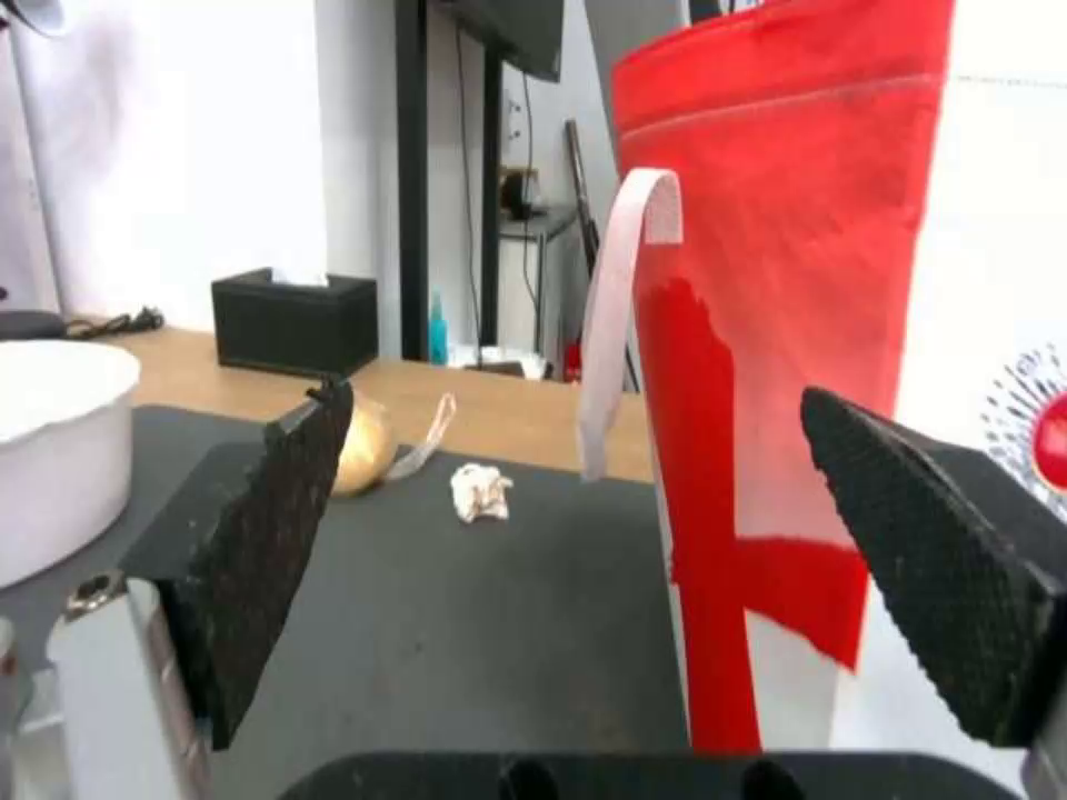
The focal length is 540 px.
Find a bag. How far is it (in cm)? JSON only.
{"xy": [861, 157], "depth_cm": 16.3}
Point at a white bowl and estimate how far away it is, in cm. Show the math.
Location: (65, 390)
Edges: (70, 342), (70, 553)
Apparent size = 553 - 342 = 211 px
Actual size ≈ 18.7 cm
Distance from the camera = focal length · actual size / apparent size = 540 · 18.7 / 211 = 47.9 cm
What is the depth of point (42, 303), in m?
0.96
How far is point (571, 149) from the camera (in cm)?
280.0
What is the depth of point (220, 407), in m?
0.68
